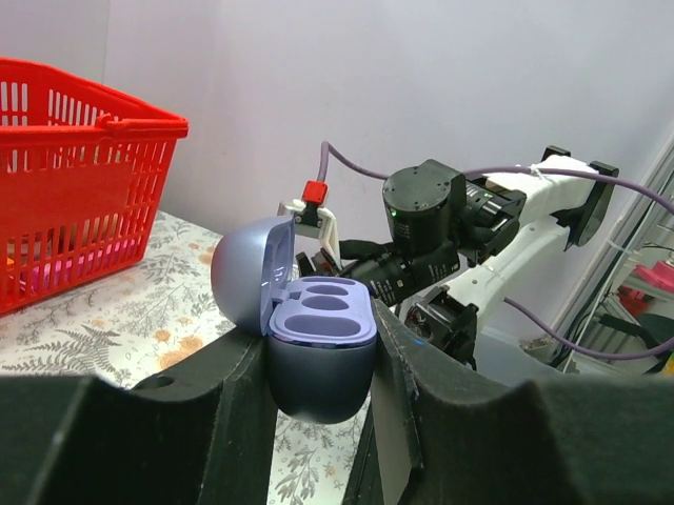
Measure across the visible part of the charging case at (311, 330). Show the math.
Actual size ≈ 5.3 cm
Endpoints: (249, 225), (358, 408)
Size in pixels = √((358 − 249)² + (408 − 225)²) = 213 px
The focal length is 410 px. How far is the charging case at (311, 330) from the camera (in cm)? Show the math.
Distance from the camera = focal length × actual size ÷ size in pixels = 410 × 5.3 ÷ 213 = 10.2 cm
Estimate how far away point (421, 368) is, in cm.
8.4
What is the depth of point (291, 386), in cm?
9.5
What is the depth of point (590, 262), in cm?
73.0
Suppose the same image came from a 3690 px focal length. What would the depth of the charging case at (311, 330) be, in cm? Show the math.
Distance from the camera = focal length × actual size ÷ size in pixels = 3690 × 5.3 ÷ 213 = 91.8 cm
